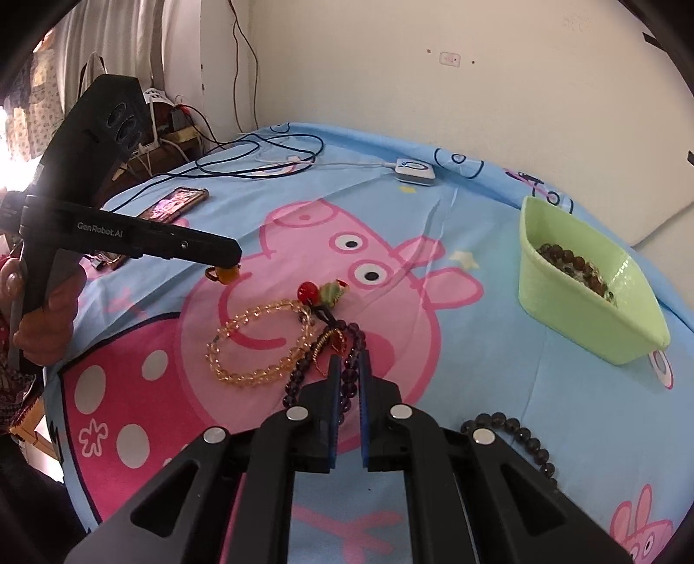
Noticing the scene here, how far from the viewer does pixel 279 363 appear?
14.6 cm

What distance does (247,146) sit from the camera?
1.616 feet

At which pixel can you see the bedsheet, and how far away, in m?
(455, 208), 0.297 m

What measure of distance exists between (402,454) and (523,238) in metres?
0.165

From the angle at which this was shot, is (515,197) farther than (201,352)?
Yes

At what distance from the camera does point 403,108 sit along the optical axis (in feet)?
1.243

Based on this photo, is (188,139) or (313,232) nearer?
(313,232)

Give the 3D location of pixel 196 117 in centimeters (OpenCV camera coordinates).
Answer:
(-42.0, -49.3, 52.1)

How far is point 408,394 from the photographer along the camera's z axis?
5.34 inches

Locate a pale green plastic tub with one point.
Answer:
(581, 321)

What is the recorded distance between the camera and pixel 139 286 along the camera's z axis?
0.188m

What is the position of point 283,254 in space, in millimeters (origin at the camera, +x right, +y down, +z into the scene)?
(-56, -36, 221)

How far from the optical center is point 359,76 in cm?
38.3

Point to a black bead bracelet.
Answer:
(512,424)

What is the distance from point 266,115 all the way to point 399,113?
40.4cm

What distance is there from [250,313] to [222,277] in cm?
3.2

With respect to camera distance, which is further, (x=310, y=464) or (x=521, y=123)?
(x=521, y=123)

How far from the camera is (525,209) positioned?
20.2 cm

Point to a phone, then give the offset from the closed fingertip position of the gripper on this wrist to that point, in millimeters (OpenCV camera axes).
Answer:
(178, 203), offset (-227, -159, 155)

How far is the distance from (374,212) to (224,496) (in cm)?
27.4

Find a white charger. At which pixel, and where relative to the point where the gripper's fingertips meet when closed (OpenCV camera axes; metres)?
(414, 171), offset (0.096, -0.222, 0.227)

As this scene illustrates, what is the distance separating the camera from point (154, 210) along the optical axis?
0.277 meters

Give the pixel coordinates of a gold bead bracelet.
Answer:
[256,342]
